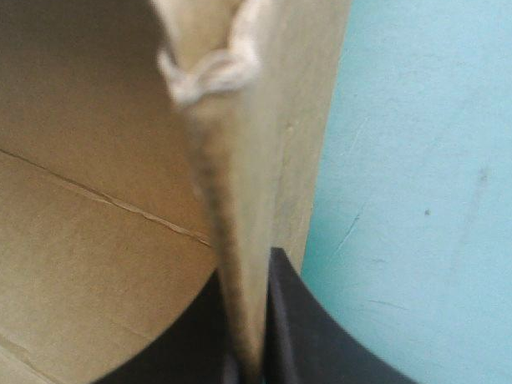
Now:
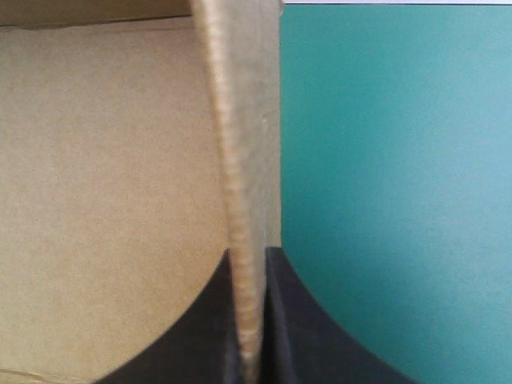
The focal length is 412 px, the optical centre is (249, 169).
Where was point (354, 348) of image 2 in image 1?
on the gripper
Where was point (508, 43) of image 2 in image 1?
out of view
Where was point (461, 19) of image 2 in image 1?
out of view
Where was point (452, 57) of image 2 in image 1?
out of view
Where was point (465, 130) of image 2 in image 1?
out of view
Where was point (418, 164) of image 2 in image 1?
out of view
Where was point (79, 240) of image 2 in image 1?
out of view
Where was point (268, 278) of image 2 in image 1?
on the gripper
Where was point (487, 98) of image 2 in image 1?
out of view
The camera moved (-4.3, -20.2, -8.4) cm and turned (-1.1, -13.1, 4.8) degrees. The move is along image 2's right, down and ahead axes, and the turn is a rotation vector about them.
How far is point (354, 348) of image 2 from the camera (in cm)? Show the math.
In image 1: it moves with the camera, so can't triangulate
Depth by eye ≈ 7.2 cm
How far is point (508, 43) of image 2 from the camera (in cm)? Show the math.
In image 1: out of view, so can't triangulate
Depth by eye ≈ 40.0 cm
